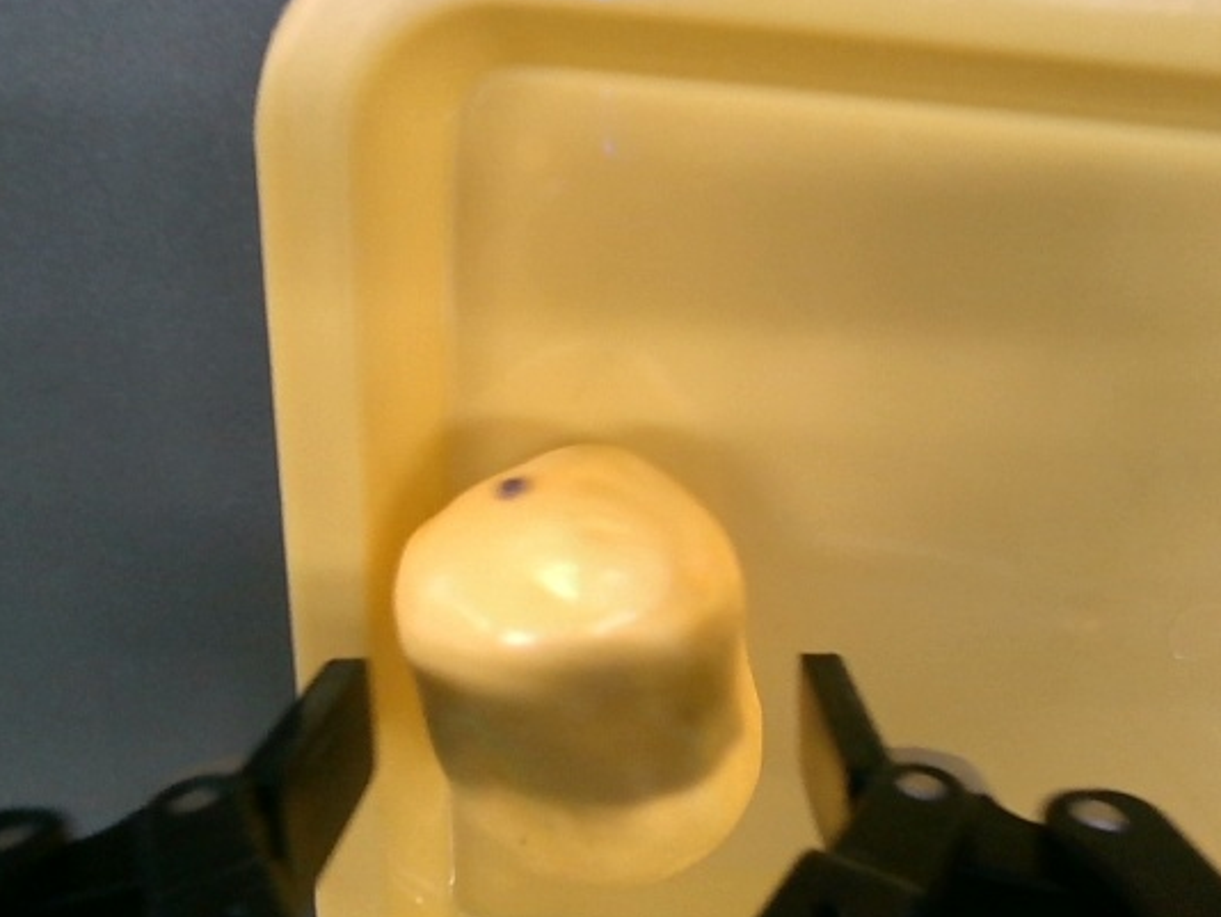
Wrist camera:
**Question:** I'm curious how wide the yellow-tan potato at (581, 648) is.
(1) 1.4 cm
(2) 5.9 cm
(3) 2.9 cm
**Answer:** 2

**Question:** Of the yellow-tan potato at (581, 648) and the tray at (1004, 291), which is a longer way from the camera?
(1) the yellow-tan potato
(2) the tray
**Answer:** 2

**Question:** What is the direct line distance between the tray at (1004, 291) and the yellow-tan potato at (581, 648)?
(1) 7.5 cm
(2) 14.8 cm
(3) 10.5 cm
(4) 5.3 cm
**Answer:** 3

